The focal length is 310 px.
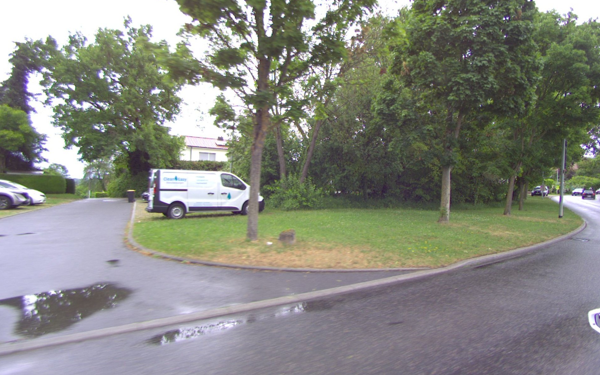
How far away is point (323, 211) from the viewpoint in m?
13.0

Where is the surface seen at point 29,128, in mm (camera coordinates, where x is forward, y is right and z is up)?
(27599, -23787, 4973)

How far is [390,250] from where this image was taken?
7066mm

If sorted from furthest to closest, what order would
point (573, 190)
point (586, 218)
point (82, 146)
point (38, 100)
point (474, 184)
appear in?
1. point (573, 190)
2. point (38, 100)
3. point (82, 146)
4. point (474, 184)
5. point (586, 218)

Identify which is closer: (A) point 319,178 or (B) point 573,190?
(A) point 319,178

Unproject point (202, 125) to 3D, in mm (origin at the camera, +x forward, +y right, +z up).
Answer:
(16703, -5236, 3182)

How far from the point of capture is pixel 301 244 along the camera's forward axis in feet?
23.6

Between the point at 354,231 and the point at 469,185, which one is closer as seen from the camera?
the point at 354,231

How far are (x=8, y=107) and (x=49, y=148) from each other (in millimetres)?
6603

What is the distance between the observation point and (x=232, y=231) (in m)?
8.64

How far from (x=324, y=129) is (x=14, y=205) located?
1789cm

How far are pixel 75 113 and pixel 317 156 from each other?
27.5 meters

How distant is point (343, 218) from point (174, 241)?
240 inches

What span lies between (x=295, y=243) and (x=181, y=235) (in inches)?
123

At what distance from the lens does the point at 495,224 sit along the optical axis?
455 inches

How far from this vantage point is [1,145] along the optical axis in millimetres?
30935

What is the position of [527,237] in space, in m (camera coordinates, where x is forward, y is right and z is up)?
(9.51, 7.03, -1.49)

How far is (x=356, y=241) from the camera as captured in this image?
7.74 metres

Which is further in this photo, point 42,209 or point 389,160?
point 389,160

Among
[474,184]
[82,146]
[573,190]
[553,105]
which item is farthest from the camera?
[573,190]

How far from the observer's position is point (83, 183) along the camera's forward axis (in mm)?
63756

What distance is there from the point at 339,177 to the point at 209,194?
284 inches

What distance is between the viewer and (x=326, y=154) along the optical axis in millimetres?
16862
